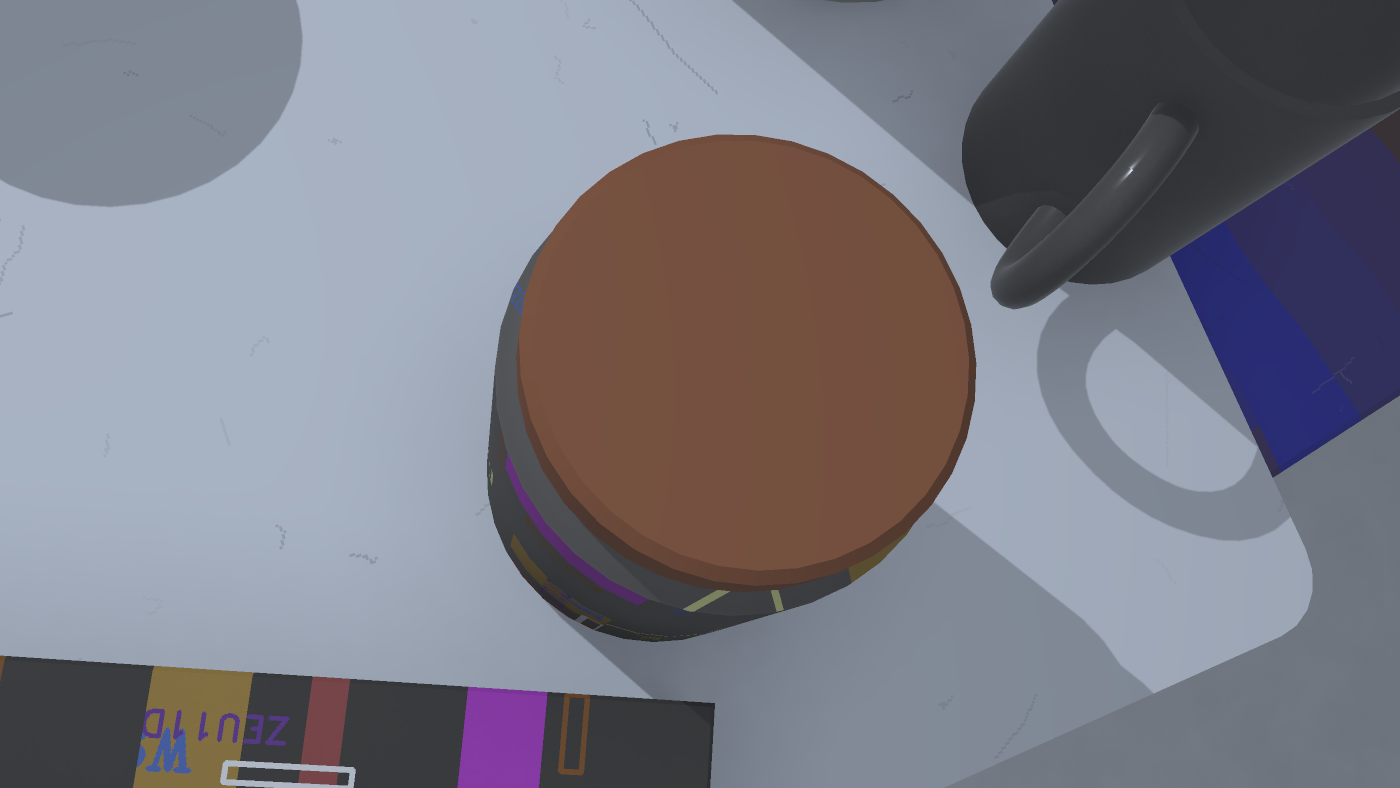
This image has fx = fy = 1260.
Compared with the mug located at (1180, 107), is the jar located at (723, 389) closer to the camera? True or false?
True

Compared with the surface at (305, 557), is the surface at (858, 440) closer to the camera? True or false?
True

Compared with the surface at (51, 727), is the surface at (937, 520) closer to the camera? True or false?
False

Compared with the surface at (1216, 222), is the surface at (436, 713) closer to the camera? True or false?
True

What is the distance between the camera and the surface at (929, 216)? Tell me briefly.
The surface at (929, 216) sits about 327 mm away.

Any idea how far the mug located at (1180, 107) is from the jar located at (723, 389)? Tell me briefly.
About 123 mm, straight-line.

